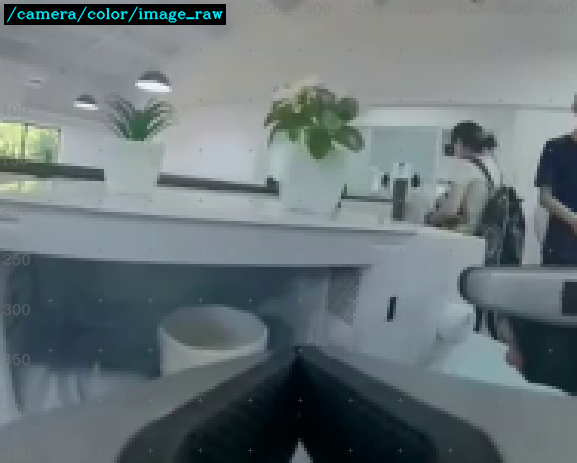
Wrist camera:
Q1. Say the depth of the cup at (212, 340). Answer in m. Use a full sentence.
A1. The estimated depth of the cup at (212, 340) from the camera is 0.32 metres.

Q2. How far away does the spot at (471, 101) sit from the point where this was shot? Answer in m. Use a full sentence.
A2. The distance between the lens and the spot at (471, 101) is 3.08 metres.

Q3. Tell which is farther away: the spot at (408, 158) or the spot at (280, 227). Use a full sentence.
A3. Between the spot at (408, 158) and the spot at (280, 227), the greater distance from the camera belongs to the spot at (408, 158).

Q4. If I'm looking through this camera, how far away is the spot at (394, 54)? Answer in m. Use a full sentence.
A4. From where the picture was taken, the spot at (394, 54) is about 3.39 metres away.

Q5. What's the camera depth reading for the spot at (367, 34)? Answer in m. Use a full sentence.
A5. The estimated depth of the spot at (367, 34) from the camera is 3.49 metres.

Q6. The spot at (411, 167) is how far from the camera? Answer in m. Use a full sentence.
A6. The camera sees the spot at (411, 167) at a depth of 3.66 metres.

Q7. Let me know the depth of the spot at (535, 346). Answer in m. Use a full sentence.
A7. The distance from the camera to the spot at (535, 346) is 0.18 metres.

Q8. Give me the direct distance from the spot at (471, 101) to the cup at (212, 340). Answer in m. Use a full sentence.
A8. The segment joining the spot at (471, 101) and the cup at (212, 340) has a length of 3.80 metres.

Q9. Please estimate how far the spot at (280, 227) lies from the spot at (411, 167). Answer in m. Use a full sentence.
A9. The distance separating the spot at (280, 227) and the spot at (411, 167) is roughly 3.82 metres.

